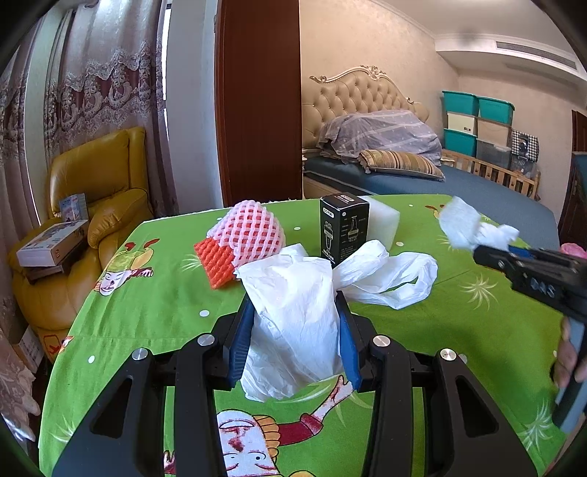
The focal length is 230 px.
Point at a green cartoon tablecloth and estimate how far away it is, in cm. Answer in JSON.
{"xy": [147, 301], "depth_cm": 22.1}
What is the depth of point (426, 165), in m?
1.250
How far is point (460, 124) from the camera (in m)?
2.385
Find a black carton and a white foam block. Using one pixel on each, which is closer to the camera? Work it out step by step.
Black carton: at (343, 227), depth ≈ 22.4 cm
White foam block: at (381, 219), depth ≈ 26.5 cm
Comparison: 22.4 < 26.5
Closer: black carton
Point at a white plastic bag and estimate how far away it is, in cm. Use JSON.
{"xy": [294, 311], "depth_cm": 9.5}
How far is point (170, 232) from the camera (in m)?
0.375
